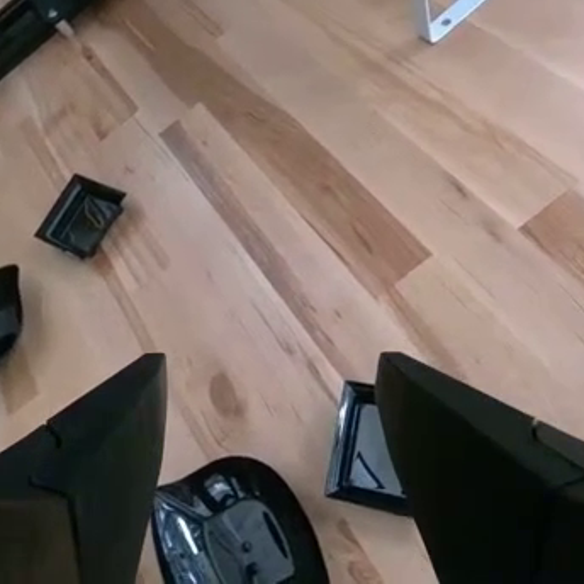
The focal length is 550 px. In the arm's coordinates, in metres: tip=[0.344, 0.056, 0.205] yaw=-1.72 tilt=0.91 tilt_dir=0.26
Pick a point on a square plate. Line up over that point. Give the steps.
Square plate: pixel (364, 449)
Where the gripper would land: (436, 478)
Gap right in the picture ≈ -0.033 m
Gap up in the picture ≈ 0.015 m
Picture right, in the arm's axes = (cos(yaw), sin(yaw)) = (cos(-1.72), sin(-1.72)) = (-0.149, -0.989)
Picture up, in the arm's axes = (-sin(yaw), cos(yaw)) = (0.989, -0.149)
Move = gap right × picture right + gap up × picture up = -0.033 × (-0.149, -0.989) + 0.015 × (0.989, -0.149) = (0.020, 0.030) m
New position = tip + move = (0.344, 0.056) + (0.020, 0.030) = (0.364, 0.086) m
Distance to move = √(0.020² + 0.030²) = 0.036 m
Already lined up (within 0.02 m)? 0.036 ≥ 0.02, so no
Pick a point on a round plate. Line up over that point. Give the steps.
Round plate: pixel (235, 525)
Where the gripper would land: (436, 478)
Gap right in the picture ≈ -0.102 m
Gap up in the picture ≈ -0.022 m
Picture right, in the arm's axes = (cos(yaw), sin(yaw)) = (cos(-1.72), sin(-1.72)) = (-0.149, -0.989)
Picture up, in the arm's axes = (-sin(yaw), cos(yaw)) = (0.989, -0.149)
Move = gap right × picture right + gap up × picture up = -0.102 × (-0.149, -0.989) + (-0.022) × (0.989, -0.149) = (-0.007, 0.104) m
New position = tip + move = (0.344, 0.056) + (-0.007, 0.104) = (0.337, 0.160) m
Distance to move = √((-0.007)² + 0.104²) = 0.104 m
Already lined up (within 0.02 m)? 0.104 ≥ 0.02, so no
